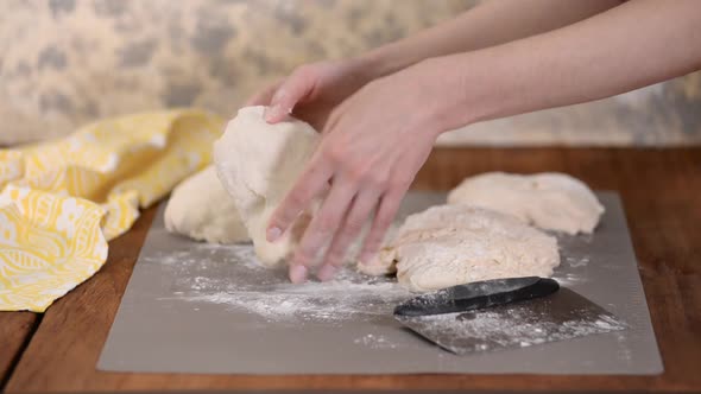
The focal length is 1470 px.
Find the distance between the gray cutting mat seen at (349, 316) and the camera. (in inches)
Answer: 39.8 inches
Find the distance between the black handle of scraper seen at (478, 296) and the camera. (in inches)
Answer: 39.7 inches
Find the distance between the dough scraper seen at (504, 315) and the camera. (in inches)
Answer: 39.4 inches
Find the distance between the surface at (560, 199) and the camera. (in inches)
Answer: 46.7 inches
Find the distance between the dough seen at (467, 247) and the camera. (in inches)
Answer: 42.1 inches
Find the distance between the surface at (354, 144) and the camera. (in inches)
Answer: 36.8 inches
